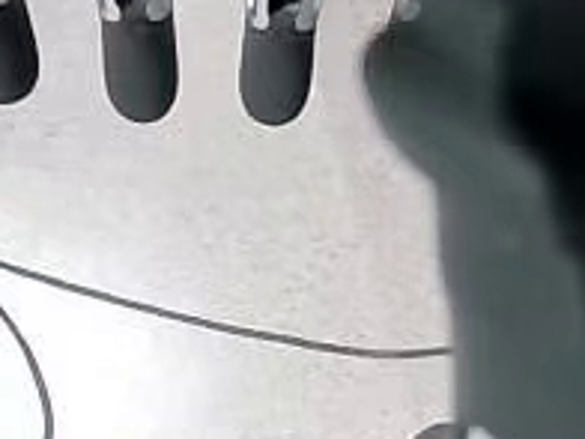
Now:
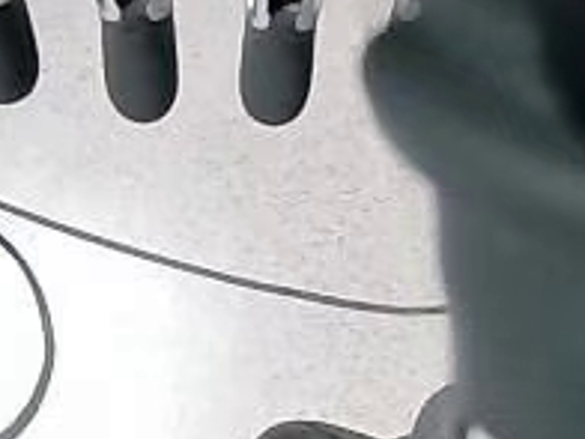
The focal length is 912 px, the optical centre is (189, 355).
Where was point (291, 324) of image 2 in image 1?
[264, 368]
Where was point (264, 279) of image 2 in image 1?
[240, 324]
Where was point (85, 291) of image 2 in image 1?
[67, 339]
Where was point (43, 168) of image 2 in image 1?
[17, 221]
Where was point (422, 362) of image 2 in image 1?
[394, 405]
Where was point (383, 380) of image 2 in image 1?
[357, 423]
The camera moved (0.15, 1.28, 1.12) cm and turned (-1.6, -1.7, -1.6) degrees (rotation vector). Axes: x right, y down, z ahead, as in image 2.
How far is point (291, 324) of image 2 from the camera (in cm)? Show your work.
Match in image 1: (264, 368)
Lens distortion: small
Without the rotation = (264, 368) rotated by (1.6, 1.7, 1.6) degrees = (291, 345)
Parallax in y = 345 - 324 = 21 px
Pixels from centre = 345 - 355 = -10 px
Depth = (focal length · move down - pixels from centre · move ahead) / parallax = (912 · 1.28 - (-10) · 1.12) / 21 = (1167.36 - (-11.2)) / 21 = 1178.56 / 21 = 56.1 cm
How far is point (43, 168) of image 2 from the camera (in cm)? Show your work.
Match in image 1: (17, 221)
Lens distortion: small
Without the rotation = (17, 221) rotated by (1.6, 1.7, 1.6) degrees = (48, 191)
Parallax in y = 191 - 168 = 23 px
Pixels from centre = 191 - 355 = -164 px
Depth = (focal length · move down - pixels from centre · move ahead) / parallax = (912 · 1.28 - (-164) · 1.12) / 23 = (1167.36 - (-183.68)) / 23 = 1351.04 / 23 = 58.7 cm
